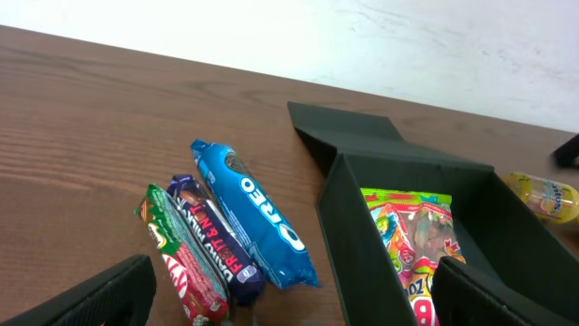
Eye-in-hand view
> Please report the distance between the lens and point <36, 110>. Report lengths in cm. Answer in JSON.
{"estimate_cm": 35.7}
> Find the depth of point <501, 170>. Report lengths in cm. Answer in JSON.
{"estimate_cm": 54.1}
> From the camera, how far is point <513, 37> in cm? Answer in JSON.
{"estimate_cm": 63.6}
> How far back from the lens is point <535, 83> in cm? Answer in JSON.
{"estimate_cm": 71.8}
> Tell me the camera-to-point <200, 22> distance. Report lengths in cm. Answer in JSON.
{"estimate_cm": 53.8}
